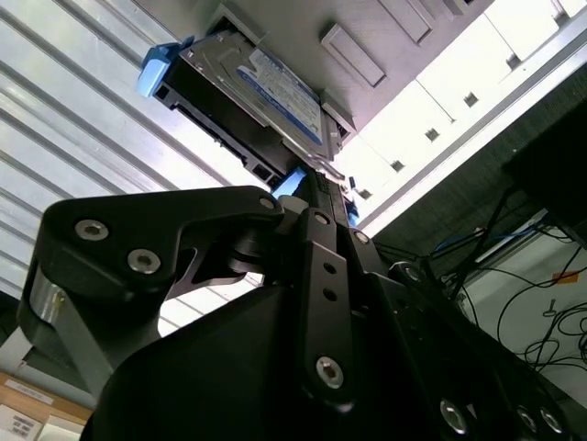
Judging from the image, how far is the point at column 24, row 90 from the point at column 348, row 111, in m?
about 0.276m

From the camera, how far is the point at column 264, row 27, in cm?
about 26.9cm

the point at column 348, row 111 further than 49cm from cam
no

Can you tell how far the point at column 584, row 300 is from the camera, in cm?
about 130.1cm

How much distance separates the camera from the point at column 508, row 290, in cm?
about 128.4cm

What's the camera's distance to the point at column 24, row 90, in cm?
about 30.5cm

